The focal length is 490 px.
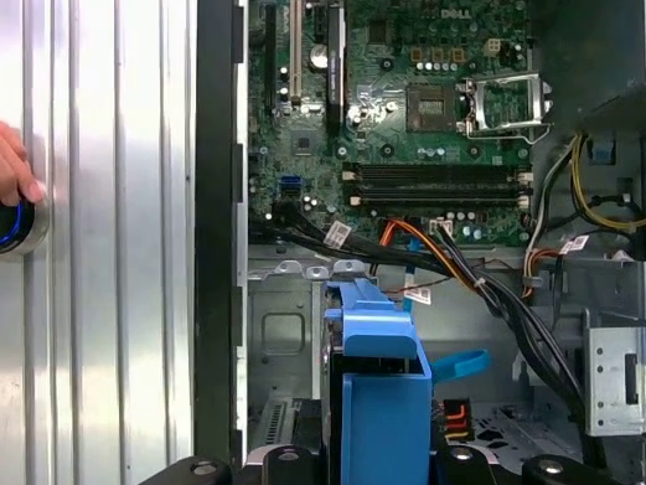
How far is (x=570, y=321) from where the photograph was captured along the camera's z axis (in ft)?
1.19

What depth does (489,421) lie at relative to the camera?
412mm

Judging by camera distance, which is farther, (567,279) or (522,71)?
(522,71)

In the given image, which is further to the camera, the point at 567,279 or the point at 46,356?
the point at 46,356

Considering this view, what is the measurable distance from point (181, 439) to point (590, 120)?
0.42 meters

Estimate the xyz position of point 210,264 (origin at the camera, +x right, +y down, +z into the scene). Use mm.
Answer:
(-58, 12, 257)

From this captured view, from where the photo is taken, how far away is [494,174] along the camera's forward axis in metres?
0.41

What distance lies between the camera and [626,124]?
1.220 feet

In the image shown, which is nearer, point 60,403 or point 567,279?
point 567,279

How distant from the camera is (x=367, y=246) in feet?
1.14

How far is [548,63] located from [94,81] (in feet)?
1.28

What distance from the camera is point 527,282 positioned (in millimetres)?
395

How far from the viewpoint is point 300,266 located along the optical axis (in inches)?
10.79

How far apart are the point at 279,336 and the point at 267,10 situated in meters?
0.28

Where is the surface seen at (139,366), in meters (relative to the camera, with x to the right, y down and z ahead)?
(-0.159, 0.107, 0.430)

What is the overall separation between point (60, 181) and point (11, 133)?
0.173ft

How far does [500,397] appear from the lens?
43.3cm

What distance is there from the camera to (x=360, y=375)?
0.12 meters

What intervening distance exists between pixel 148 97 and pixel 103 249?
5.50 inches

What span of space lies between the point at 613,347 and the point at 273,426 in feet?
0.75

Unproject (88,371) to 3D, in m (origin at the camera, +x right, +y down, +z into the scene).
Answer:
(-0.202, 0.111, 0.429)

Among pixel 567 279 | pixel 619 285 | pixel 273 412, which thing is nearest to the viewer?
pixel 619 285

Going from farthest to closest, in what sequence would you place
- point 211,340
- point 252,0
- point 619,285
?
point 252,0, point 619,285, point 211,340
